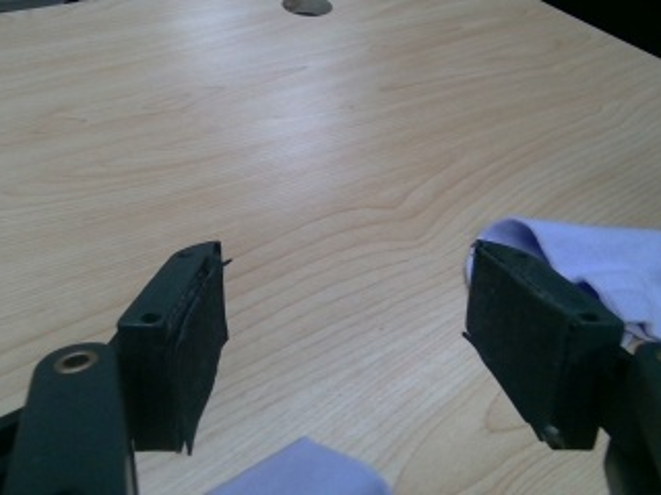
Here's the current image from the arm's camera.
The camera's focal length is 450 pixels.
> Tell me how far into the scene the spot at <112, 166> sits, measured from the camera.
About 26.1 centimetres.
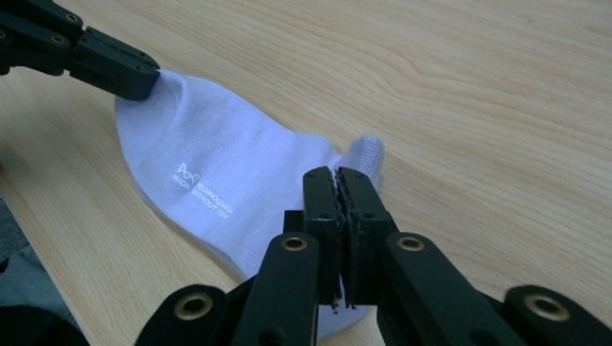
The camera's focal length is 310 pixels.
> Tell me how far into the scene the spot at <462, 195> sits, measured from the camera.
About 16.7 centimetres.
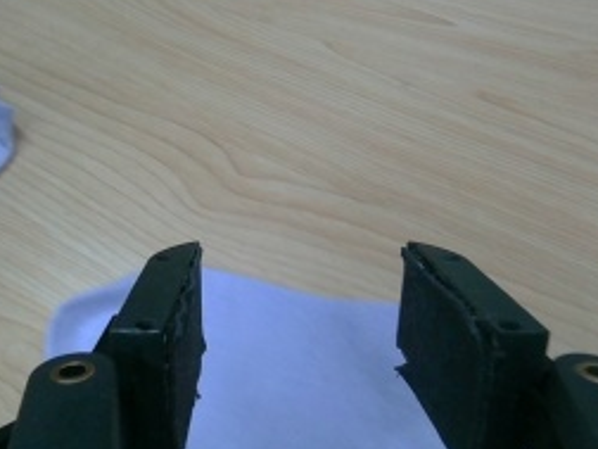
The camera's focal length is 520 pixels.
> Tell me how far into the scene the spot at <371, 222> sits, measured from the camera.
About 21.9 centimetres.
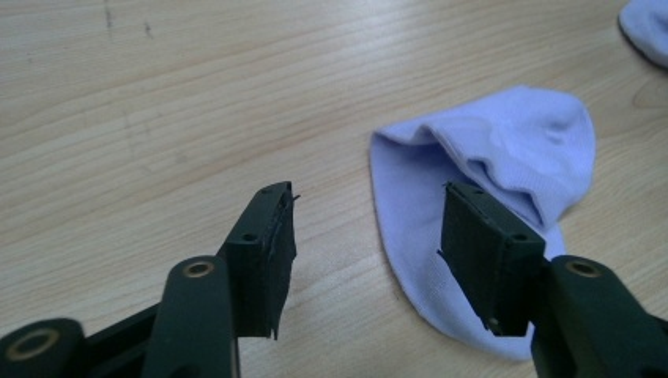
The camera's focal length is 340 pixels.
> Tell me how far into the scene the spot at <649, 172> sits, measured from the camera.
About 17.4 centimetres.
